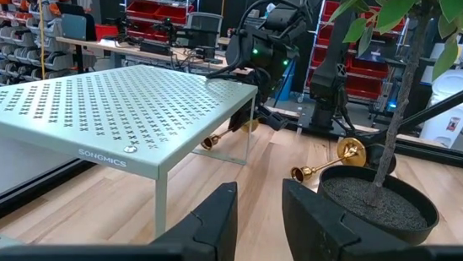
In the wrist camera image, the vertical offset of the dark stem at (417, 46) from the gripper's pointing line is 2.2 inches up.
Aligning the TCP with the dark stem requires a shift to the right.
The gripper's remaining advance to be level with the dark stem is 6.2 inches.
